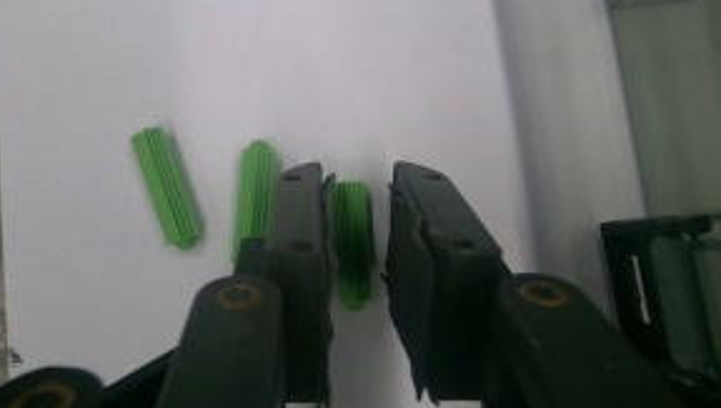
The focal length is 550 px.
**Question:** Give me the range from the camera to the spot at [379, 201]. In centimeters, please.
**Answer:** approximately 11cm

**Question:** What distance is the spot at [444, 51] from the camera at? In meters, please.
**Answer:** approximately 0.12m

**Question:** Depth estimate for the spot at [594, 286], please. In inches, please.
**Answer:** approximately 5in

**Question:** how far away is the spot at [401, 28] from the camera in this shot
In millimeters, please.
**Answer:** approximately 116mm

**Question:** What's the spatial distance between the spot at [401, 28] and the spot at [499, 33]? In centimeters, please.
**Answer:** approximately 2cm

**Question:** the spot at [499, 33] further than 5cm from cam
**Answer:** yes

